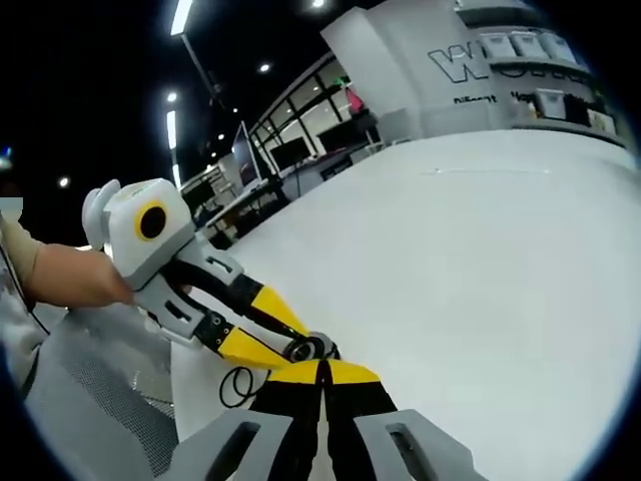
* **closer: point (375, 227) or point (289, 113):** Point (375, 227)
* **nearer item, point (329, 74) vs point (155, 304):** Point (155, 304)
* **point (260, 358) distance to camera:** 11.6 cm
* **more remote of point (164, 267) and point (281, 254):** Point (281, 254)
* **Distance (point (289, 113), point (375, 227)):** 408.3 cm
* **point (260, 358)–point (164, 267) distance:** 10.6 cm
